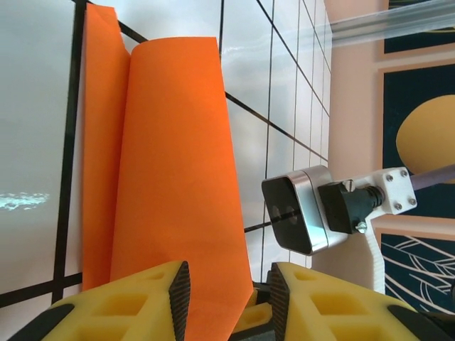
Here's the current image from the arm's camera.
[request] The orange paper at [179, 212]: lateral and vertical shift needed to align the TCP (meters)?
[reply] Left: 0.019 m / up: 0.013 m
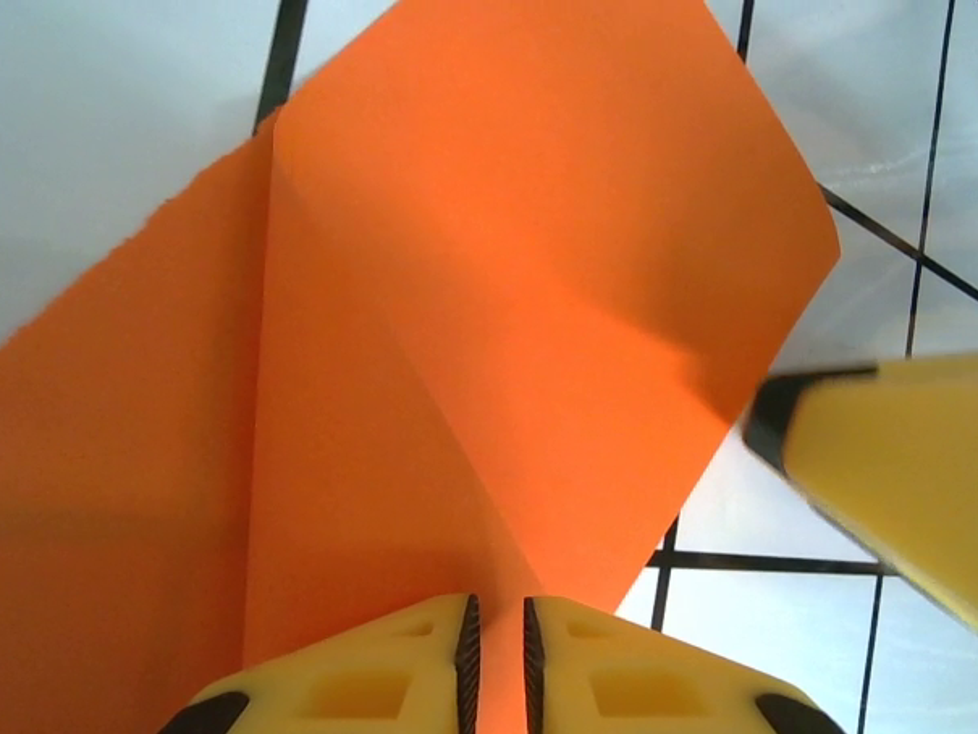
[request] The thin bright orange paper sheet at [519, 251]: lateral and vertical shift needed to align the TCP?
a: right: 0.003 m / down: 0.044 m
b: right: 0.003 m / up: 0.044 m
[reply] b
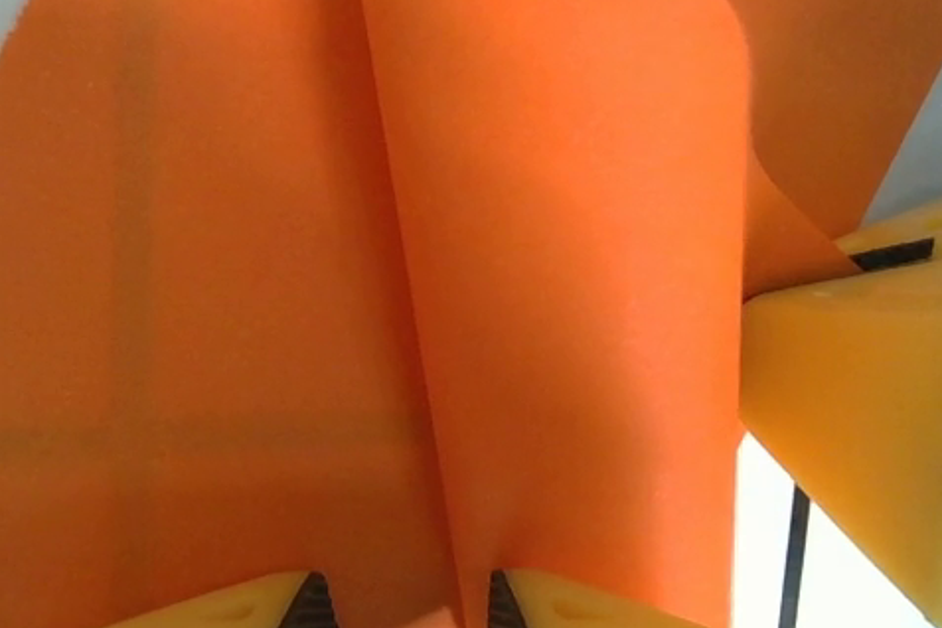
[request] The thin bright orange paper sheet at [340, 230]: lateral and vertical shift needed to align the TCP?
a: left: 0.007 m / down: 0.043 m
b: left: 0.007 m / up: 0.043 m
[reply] b
